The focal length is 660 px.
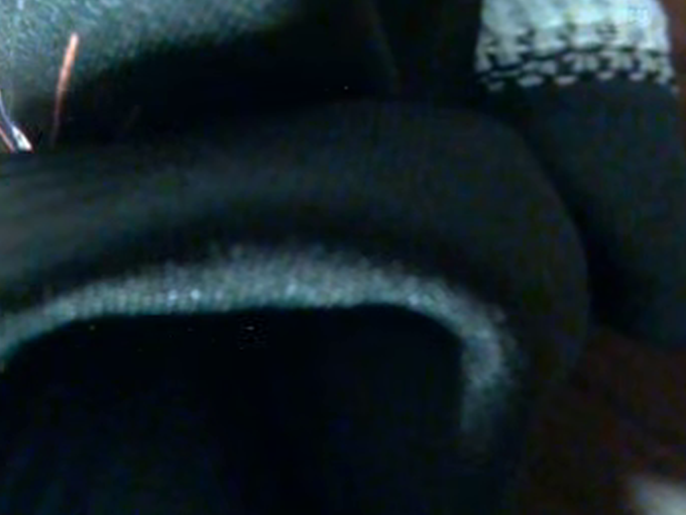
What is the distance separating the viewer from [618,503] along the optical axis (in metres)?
0.076

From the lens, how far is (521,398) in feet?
0.213

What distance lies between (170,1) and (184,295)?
1.30 inches

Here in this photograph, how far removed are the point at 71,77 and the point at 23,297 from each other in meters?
0.033

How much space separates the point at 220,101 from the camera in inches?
2.85

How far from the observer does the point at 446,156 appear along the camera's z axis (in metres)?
0.061

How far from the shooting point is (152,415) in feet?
0.244

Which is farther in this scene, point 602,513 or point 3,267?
point 602,513

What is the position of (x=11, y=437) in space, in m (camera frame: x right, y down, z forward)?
(-0.033, 0.018, 0.065)

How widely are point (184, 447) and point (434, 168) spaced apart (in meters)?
0.043

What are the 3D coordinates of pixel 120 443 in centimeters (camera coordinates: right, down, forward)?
(-2.4, 2.0, 7.2)

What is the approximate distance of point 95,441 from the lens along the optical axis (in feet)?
0.230

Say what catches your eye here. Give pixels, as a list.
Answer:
- grey-edged hem (576, 55)

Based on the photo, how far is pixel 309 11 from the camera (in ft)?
0.219

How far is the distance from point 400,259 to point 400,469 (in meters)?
0.028

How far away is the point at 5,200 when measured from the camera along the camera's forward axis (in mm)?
62
